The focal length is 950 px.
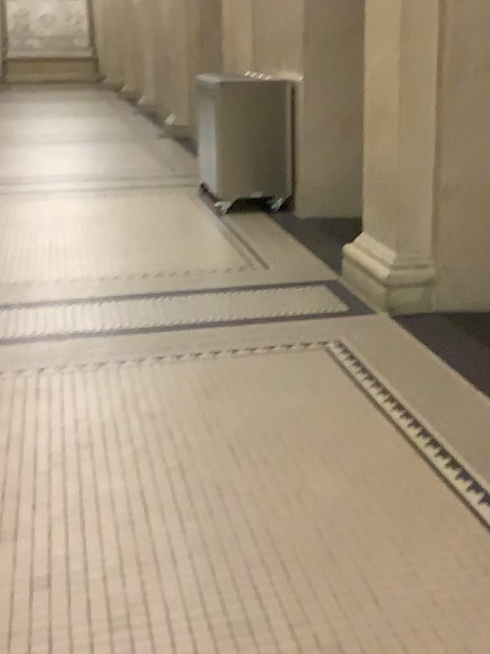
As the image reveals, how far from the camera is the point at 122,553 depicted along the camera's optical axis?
2576 millimetres

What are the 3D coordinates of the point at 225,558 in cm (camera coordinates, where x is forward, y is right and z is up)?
(254, -5, -59)

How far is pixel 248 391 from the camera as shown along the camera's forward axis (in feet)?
12.0

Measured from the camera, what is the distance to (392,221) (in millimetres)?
4609

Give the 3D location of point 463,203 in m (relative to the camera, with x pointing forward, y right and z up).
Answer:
(4.47, 1.04, 0.59)

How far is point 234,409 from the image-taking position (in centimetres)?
350

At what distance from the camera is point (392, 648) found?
2164mm

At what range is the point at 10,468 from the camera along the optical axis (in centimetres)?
308

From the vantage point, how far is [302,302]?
15.6 ft

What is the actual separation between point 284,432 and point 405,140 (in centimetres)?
182

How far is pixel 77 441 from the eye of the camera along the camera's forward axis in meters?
3.27

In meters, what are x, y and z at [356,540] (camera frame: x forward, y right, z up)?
(2.61, 0.30, -0.56)

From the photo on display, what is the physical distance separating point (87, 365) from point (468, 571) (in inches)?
79.9

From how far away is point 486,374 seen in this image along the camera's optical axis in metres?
3.81
